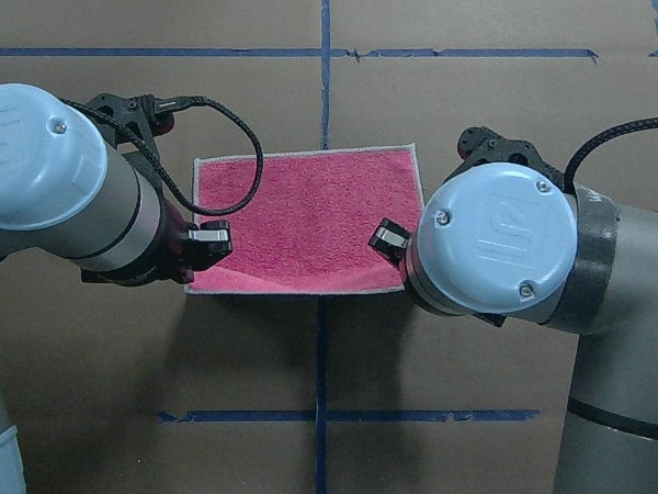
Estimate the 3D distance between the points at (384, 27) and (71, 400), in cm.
52.4
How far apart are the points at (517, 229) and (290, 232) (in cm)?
45.8
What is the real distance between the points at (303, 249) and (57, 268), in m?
0.258
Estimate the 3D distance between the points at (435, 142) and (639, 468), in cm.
50.1
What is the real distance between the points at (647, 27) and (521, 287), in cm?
63.1
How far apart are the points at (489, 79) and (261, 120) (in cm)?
26.7
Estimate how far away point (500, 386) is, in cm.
76.7
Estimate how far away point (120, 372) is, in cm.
76.6
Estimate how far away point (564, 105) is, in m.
0.877
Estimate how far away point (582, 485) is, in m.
0.400
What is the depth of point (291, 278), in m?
0.794
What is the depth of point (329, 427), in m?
0.755
